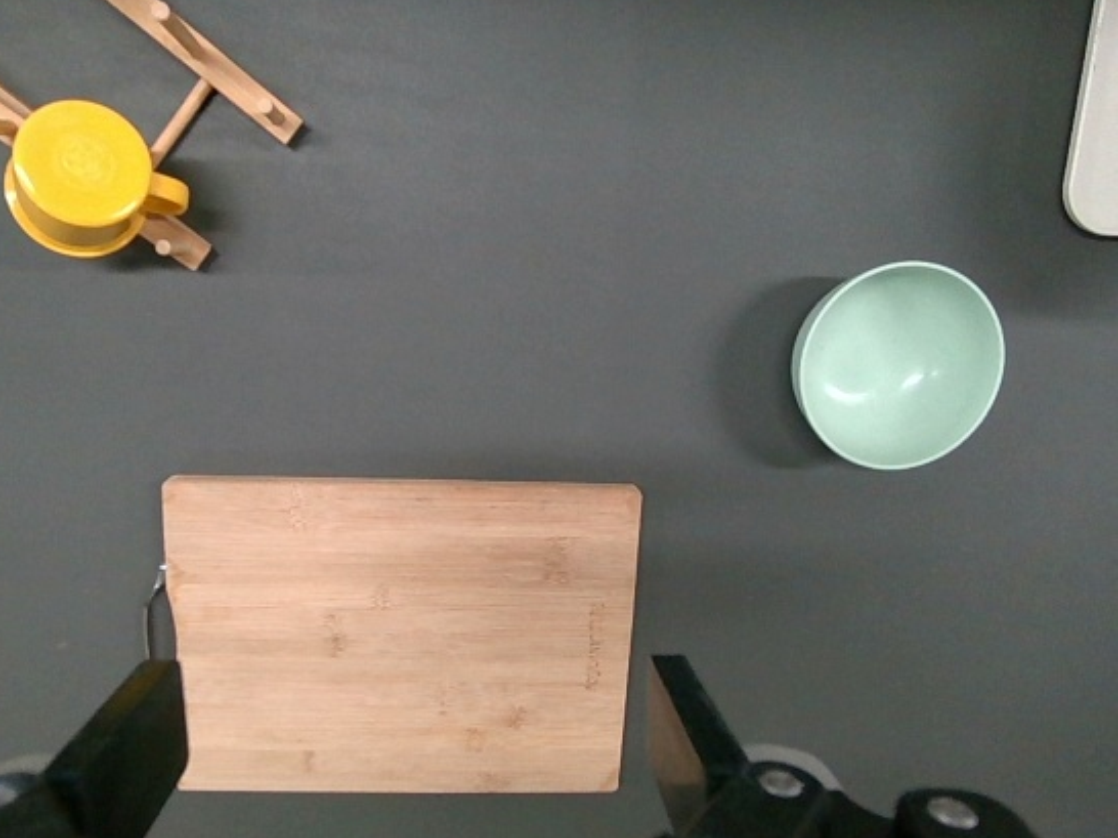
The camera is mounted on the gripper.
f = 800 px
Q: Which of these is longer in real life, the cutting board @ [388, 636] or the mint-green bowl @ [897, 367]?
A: The cutting board.
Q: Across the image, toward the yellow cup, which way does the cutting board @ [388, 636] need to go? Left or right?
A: Left.
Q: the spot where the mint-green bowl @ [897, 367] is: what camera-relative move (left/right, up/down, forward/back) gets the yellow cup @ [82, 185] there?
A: Right by 49.8 centimeters, down by 8.9 centimeters and forward by 13.2 centimeters.
